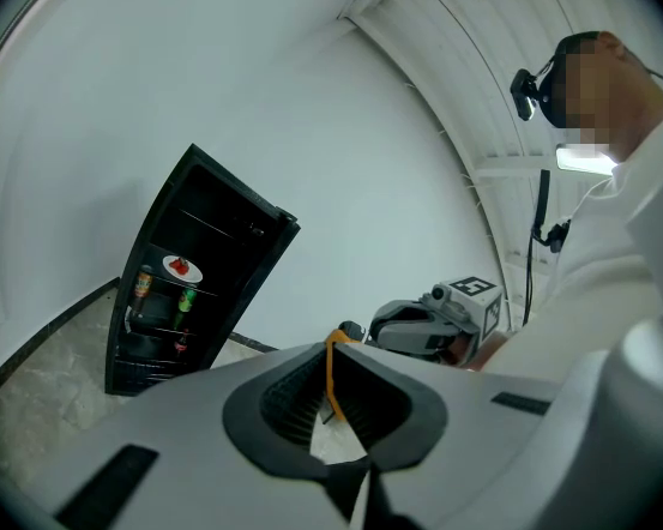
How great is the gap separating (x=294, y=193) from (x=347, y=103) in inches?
31.34

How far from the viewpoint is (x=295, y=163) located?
3.491 ft

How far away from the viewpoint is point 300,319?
4.671 ft

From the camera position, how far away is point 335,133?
3.574ft

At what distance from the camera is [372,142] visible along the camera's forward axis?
120.4cm

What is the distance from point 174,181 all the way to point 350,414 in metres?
0.562

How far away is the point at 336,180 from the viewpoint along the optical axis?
47.17 inches

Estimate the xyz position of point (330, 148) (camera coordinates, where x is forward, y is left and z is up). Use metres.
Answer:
(1.112, 0.009, 0.809)

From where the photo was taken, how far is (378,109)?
1134 mm

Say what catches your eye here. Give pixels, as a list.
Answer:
- thin orange strip [330, 369]

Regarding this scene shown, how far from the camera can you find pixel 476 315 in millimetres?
189

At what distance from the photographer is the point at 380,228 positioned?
1447mm

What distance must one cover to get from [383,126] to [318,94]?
566 millimetres

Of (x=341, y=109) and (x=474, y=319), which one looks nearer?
(x=474, y=319)

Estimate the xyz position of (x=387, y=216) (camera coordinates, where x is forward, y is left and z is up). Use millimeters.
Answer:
(1443, -472, 405)

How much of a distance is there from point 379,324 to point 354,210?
3.987 feet

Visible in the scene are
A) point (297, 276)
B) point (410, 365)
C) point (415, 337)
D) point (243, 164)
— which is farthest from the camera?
point (297, 276)

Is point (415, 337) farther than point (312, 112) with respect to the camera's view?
No
